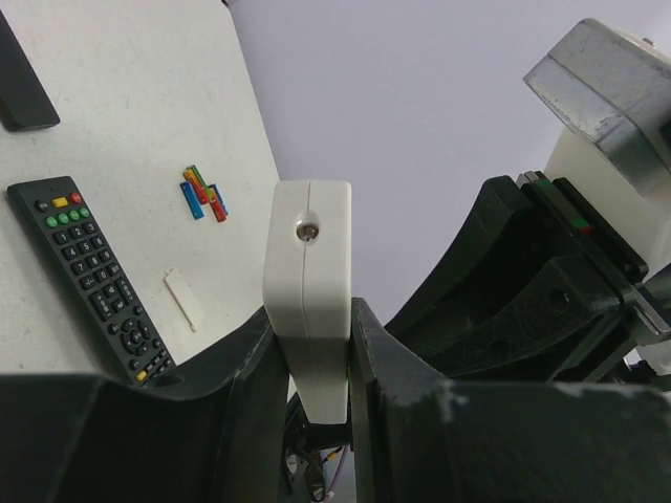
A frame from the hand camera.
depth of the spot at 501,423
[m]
0.031 meters.

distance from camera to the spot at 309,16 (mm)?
829 millimeters.

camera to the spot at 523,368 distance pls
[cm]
16.4 centimeters.

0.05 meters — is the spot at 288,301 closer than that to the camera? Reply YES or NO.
NO.

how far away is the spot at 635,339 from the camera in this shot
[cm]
13.2 centimeters.

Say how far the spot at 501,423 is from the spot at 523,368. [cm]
15.0 centimeters.

